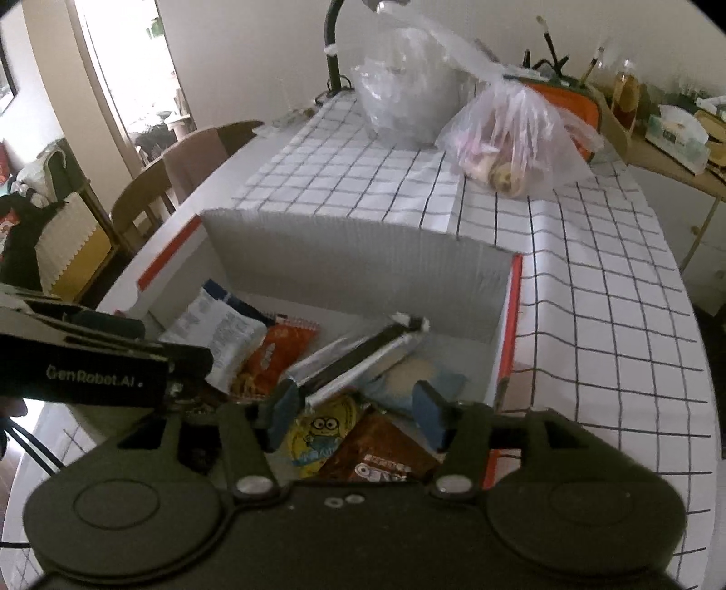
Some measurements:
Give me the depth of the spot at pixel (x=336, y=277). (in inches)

11.3 in.

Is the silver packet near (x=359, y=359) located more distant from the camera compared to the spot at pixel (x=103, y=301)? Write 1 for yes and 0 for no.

0

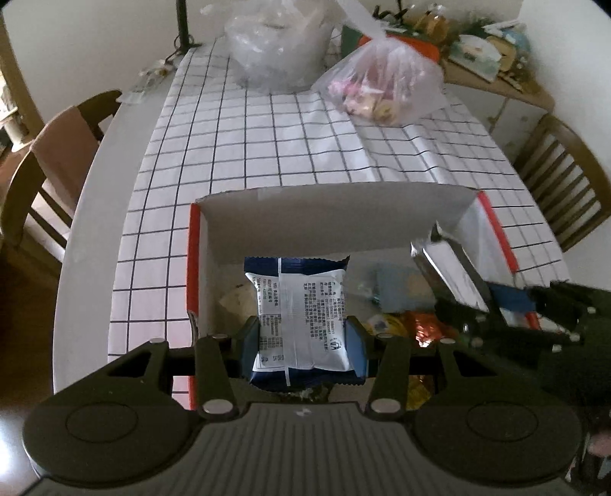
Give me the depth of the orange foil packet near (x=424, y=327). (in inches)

10.0 in.

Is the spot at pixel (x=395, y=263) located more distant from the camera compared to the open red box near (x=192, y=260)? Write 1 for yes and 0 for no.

1

